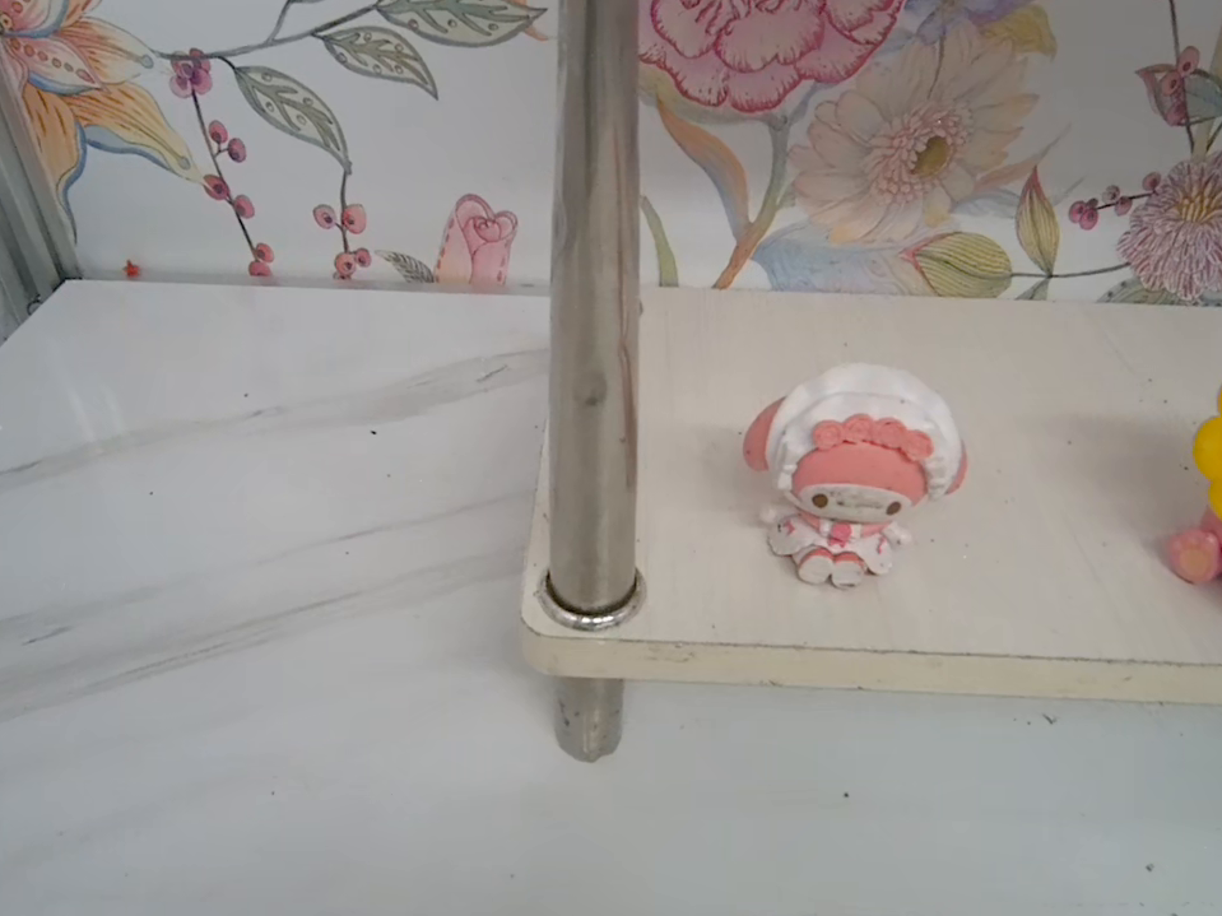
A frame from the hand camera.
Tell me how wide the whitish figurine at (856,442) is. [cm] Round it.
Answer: around 6 cm
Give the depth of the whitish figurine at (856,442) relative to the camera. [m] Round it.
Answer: around 0.22 m
